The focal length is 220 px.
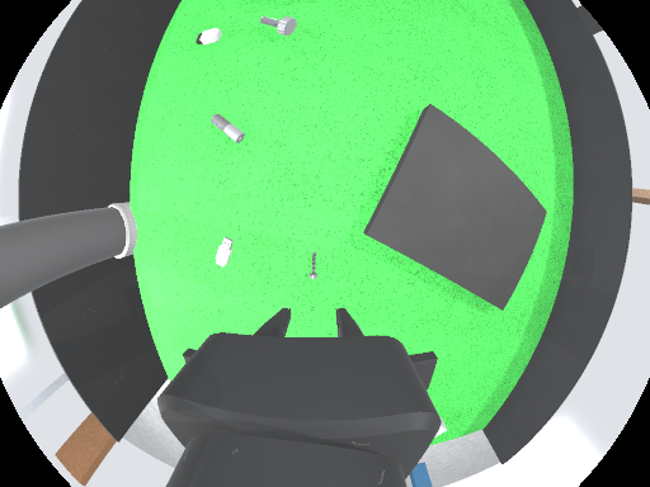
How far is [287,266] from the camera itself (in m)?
0.258

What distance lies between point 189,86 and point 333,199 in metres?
0.267

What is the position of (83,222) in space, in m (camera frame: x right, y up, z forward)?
(-0.306, 0.027, 0.152)

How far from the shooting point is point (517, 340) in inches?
11.16

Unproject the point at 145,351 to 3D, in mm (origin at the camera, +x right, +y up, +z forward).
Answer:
(-539, -326, 441)

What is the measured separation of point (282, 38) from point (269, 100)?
0.106 m

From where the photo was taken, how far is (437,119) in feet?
0.650

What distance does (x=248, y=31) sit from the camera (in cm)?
19.3

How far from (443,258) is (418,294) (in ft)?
0.206

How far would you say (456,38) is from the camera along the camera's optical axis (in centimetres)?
18.6

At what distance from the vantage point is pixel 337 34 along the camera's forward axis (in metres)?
0.197

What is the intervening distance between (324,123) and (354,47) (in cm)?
12.6

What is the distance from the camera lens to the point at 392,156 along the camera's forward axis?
23.1 centimetres

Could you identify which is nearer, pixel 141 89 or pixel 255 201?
pixel 255 201

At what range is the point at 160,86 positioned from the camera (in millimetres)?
208

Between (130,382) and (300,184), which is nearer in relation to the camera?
(300,184)
